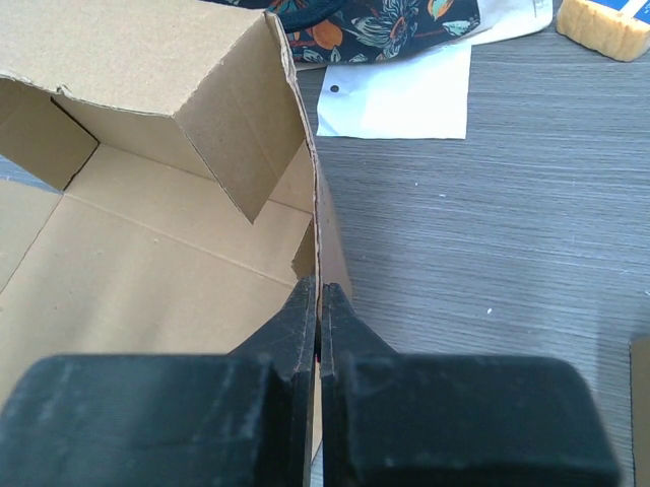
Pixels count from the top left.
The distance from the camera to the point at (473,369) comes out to 3.4cm.
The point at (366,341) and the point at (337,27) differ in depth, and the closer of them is the point at (366,341).
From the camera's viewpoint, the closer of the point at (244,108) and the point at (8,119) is the point at (244,108).
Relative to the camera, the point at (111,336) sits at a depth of 30.3cm.
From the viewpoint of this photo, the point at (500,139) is 30.1cm away.
